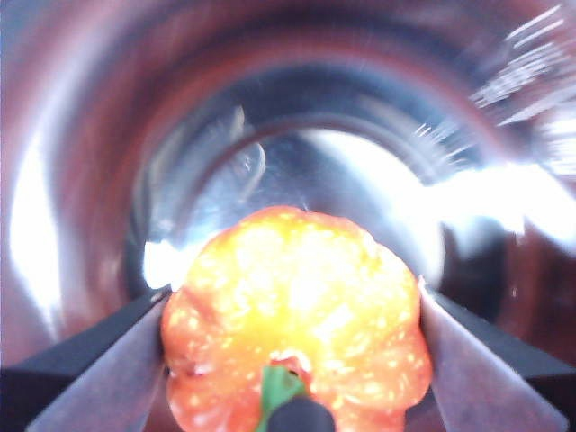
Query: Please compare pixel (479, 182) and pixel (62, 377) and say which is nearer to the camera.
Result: pixel (62, 377)
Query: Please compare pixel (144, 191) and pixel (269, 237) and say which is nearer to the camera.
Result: pixel (269, 237)
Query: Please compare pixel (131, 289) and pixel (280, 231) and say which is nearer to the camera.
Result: pixel (280, 231)
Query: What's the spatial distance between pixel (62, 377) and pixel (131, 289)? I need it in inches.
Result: 4.7
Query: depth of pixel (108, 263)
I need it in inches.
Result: 6.7
